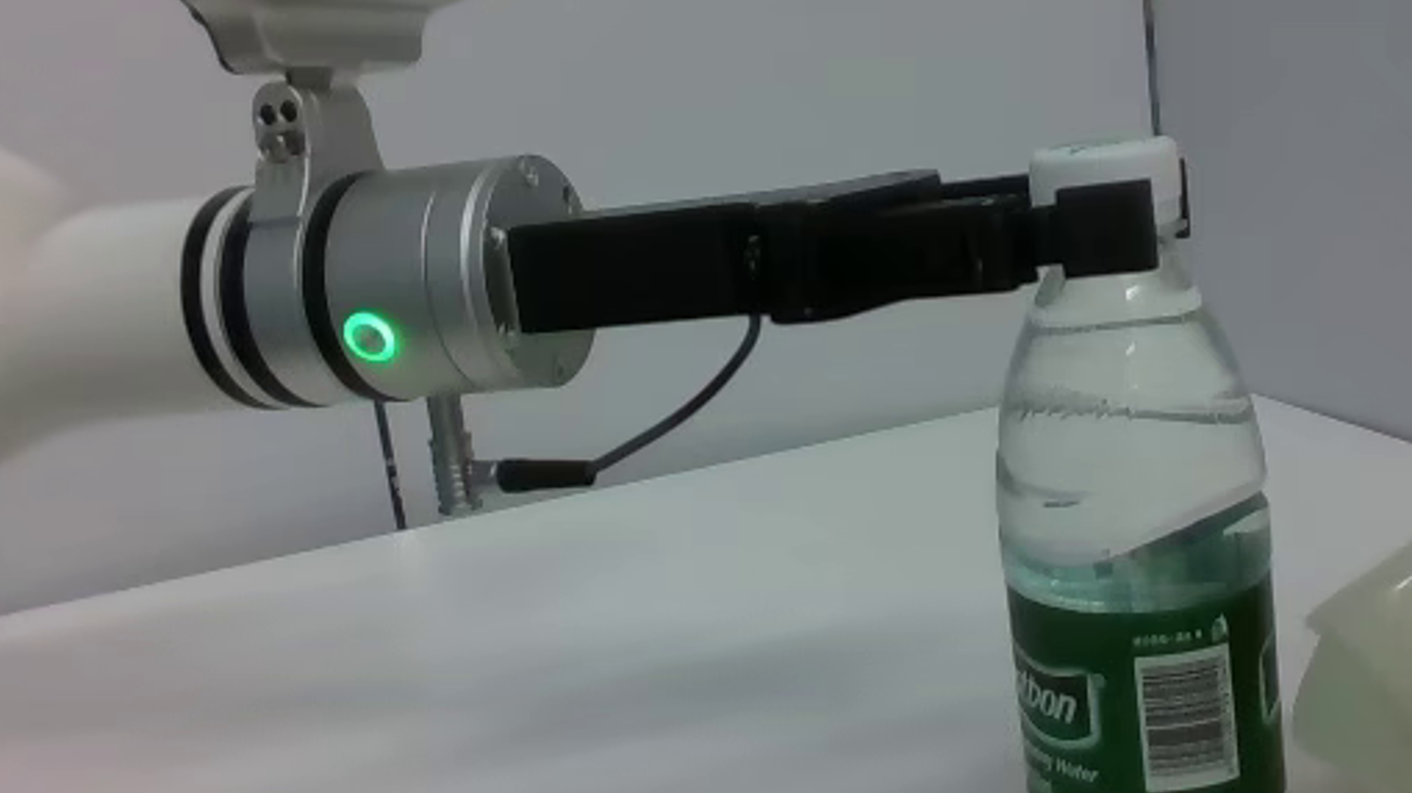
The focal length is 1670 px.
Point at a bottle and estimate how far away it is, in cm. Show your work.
Position in the image: (1133, 450)
Edges: (1004, 557), (1270, 536)
Span in the image = √((1270 − 1004)² + (557 − 536)²) = 267 px
Actual span ≈ 5.7 cm
Depth = focal length × actual span / span in the image = 1670 × 5.7 / 267 = 35.7 cm
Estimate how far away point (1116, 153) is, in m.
0.348
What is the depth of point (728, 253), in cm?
35.3
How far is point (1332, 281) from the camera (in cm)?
75.7
